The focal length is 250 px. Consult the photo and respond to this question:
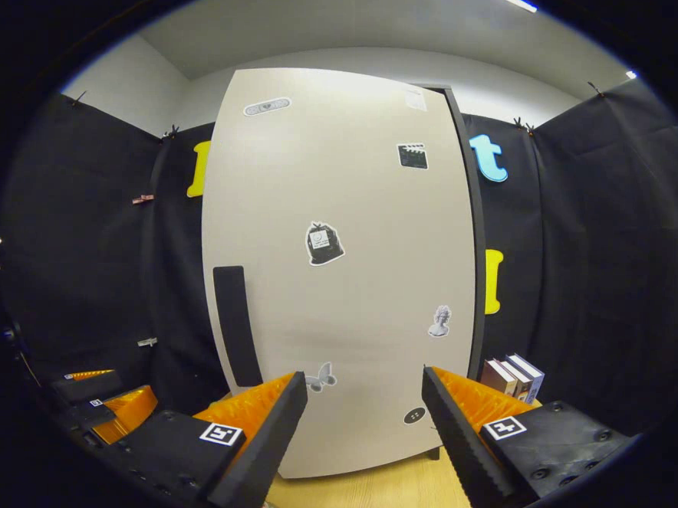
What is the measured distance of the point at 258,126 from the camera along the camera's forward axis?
27.1 cm

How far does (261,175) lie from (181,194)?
2.260 feet

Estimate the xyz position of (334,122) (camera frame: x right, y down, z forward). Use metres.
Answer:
(-0.010, -0.204, 0.293)

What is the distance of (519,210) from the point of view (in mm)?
936

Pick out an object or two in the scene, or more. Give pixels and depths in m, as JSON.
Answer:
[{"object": "door", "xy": [340, 272], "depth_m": 0.293}]

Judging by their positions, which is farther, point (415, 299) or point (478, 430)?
point (415, 299)

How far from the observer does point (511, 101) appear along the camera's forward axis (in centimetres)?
98.9

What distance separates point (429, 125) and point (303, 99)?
0.658 ft

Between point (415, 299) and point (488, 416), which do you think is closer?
point (488, 416)

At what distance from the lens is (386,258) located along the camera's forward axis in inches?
12.07

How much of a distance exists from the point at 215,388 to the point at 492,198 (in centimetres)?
144.8

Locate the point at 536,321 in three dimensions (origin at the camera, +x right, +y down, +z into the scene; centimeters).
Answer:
(97.2, 37.3, 88.6)

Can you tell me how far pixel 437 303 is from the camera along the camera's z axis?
1.056 feet

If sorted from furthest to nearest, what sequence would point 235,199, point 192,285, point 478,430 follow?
1. point 192,285
2. point 235,199
3. point 478,430

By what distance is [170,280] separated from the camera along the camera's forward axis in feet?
2.30

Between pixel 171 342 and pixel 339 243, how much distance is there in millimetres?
809

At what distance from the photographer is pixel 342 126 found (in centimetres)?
29.6

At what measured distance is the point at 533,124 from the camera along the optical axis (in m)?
0.96
